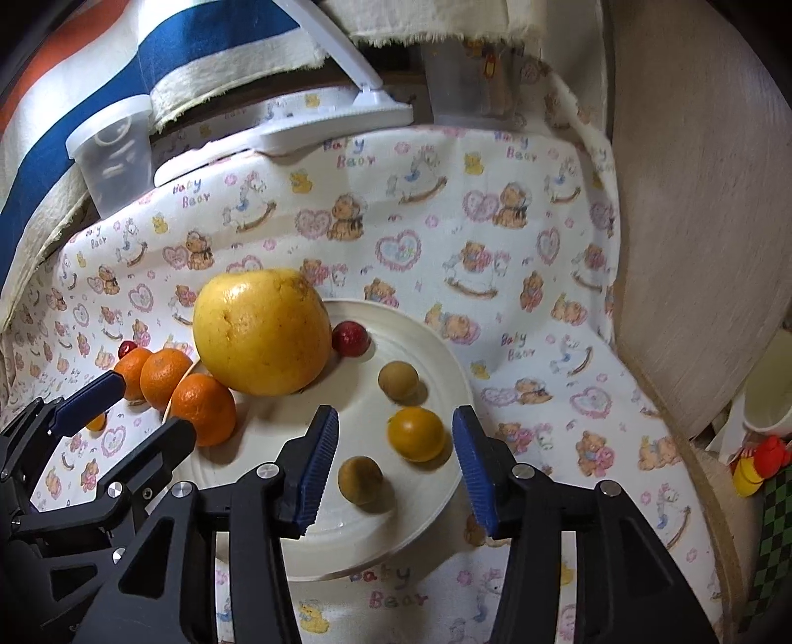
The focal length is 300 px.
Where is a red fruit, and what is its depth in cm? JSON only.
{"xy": [350, 338], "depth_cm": 21.1}
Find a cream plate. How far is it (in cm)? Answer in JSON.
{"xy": [436, 347], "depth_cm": 19.5}
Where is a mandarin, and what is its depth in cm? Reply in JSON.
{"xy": [204, 409], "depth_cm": 14.6}
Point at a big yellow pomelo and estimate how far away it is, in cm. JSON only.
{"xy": [262, 330], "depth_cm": 14.8}
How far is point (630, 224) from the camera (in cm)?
18.8
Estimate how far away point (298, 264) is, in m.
0.237
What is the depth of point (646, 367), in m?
0.197
